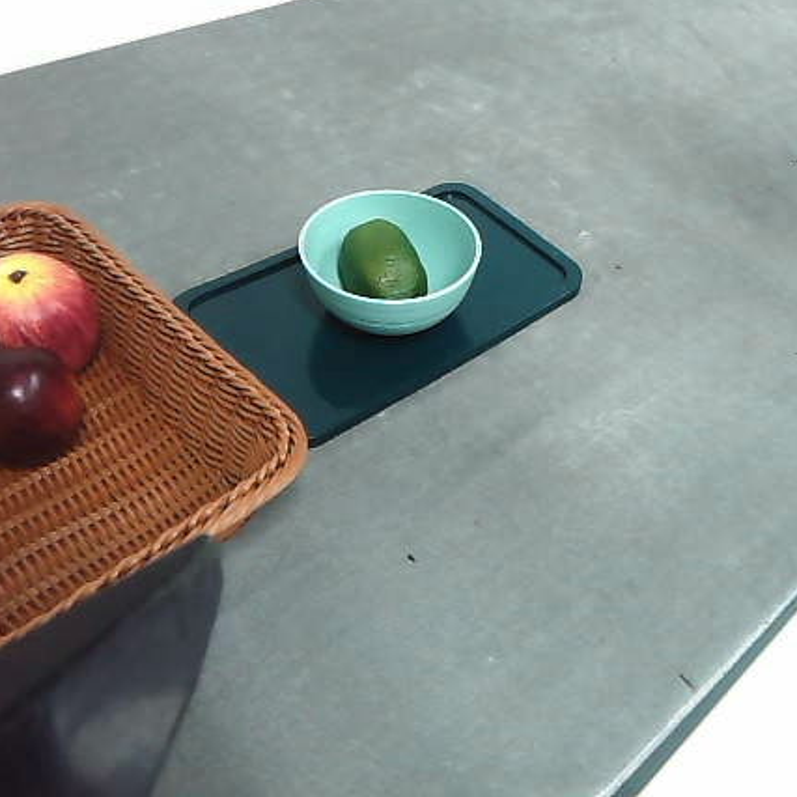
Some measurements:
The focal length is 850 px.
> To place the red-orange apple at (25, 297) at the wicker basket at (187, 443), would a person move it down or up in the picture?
Down.
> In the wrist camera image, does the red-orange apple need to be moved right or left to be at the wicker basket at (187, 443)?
Right.
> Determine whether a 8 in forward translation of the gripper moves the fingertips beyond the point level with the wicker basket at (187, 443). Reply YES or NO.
NO.
